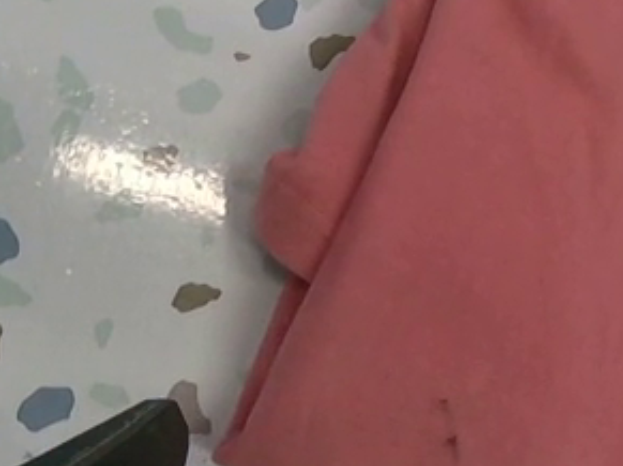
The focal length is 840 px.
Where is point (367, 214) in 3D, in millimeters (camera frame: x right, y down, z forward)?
(18, -6, 260)

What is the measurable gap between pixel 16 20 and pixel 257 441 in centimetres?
14.1

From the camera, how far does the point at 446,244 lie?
0.271 metres

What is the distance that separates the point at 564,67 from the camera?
0.290m

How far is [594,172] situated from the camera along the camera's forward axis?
29.6cm

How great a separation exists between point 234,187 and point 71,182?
4.9cm

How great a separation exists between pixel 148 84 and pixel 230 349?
0.087 metres

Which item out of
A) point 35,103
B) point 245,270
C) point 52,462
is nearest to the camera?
point 52,462

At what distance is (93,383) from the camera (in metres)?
0.264

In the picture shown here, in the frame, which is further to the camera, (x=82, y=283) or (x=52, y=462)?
(x=82, y=283)

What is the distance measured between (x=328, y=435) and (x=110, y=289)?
79mm

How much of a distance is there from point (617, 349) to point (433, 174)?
100mm

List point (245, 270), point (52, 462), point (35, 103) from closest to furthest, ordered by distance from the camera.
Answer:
point (52, 462)
point (35, 103)
point (245, 270)

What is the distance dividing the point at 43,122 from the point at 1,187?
0.073 ft

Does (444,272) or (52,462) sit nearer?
(52,462)

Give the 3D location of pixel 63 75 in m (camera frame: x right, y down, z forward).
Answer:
(-0.071, -0.046, 0.265)

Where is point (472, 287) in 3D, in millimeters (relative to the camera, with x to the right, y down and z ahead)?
(53, 18, 274)

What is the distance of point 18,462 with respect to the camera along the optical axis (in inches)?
10.07

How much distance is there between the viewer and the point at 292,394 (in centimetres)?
25.4

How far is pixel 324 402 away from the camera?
0.257m

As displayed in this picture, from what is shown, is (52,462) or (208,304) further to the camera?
(208,304)

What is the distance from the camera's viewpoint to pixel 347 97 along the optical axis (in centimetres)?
26.9

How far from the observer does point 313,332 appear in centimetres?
25.5
